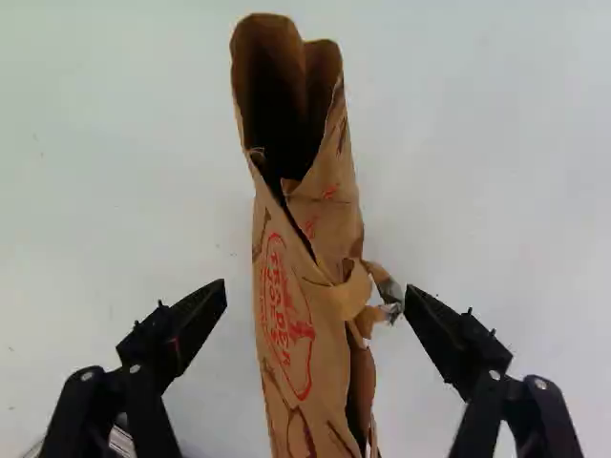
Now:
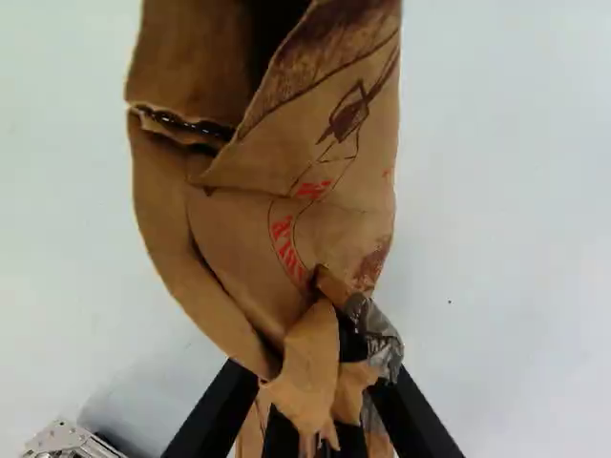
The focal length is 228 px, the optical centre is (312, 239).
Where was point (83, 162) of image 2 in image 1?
[101, 167]
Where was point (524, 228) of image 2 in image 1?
[507, 227]
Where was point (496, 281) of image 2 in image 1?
[482, 276]
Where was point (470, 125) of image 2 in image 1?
[455, 133]
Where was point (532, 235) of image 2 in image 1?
[514, 233]
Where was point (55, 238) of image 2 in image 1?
[74, 236]
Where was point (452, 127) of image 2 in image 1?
[440, 135]
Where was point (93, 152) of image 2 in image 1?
[110, 157]
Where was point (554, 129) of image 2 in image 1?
[534, 136]
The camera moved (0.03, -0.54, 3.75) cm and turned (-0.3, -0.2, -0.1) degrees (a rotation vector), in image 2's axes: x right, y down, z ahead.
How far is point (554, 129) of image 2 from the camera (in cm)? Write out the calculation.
Match in image 1: (534, 136)
Lens distortion: too large to triangulate
Estimated depth ≈ 40.7 cm
